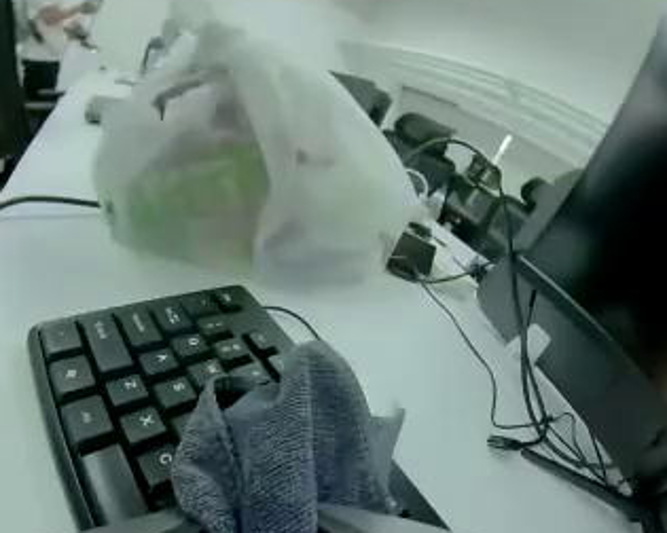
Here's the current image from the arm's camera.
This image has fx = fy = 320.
Q: Next: depth of the spot at pixel <136, 189> minus depth of the spot at pixel <7, 284>. (Unit: millimeters) Reply in plain English.
A: 70 mm.
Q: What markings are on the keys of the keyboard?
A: The black keys are marked with white letters and symbols.
Q: Range to the bunched blue-grey cloth @ <280, 455> in millimeters? Reply in plain English.
A: The depth is 85 mm.
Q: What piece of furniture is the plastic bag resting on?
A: A white desk
Q: Need depth of the spot at pixel <513, 491> from the camera. (Unit: millimeters) Reply in plain English.
A: Maybe 191 mm.
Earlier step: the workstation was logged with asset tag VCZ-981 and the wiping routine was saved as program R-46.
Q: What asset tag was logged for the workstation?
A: VCZ-981
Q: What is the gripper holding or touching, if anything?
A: The gripper is holding a bunched-up blue-grey cloth.
